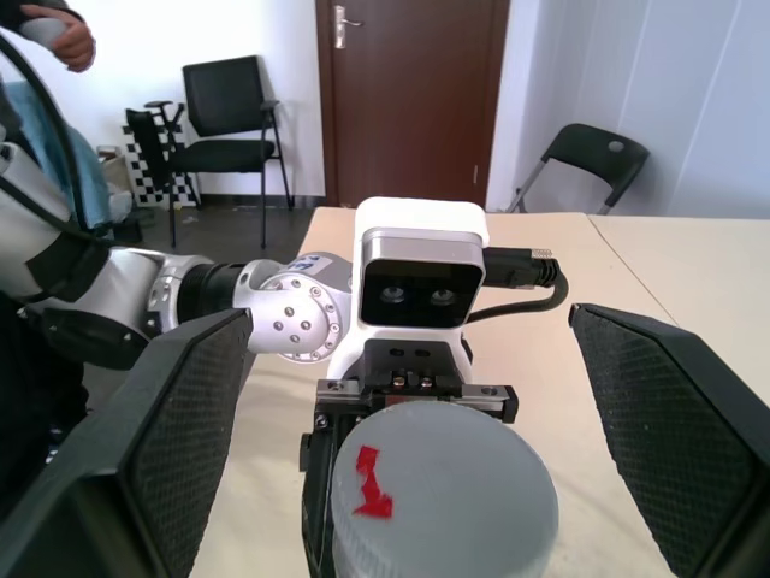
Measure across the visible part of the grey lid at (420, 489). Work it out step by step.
Real size ~ 4.4 cm
Edges: (332, 489), (554, 489)
Apparent size = 554 - 332 = 222 px
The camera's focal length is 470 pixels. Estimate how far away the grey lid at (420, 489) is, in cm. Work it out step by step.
Distance from the camera = focal length * real size / apparent size = 470 * 4.4 / 222 = 9.3 cm
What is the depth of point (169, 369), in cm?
6.9
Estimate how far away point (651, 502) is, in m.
0.074
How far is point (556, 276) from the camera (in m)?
0.170
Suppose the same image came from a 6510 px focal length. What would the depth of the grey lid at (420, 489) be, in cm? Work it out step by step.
Distance from the camera = focal length * real size / apparent size = 6510 * 4.4 / 222 = 129.0 cm
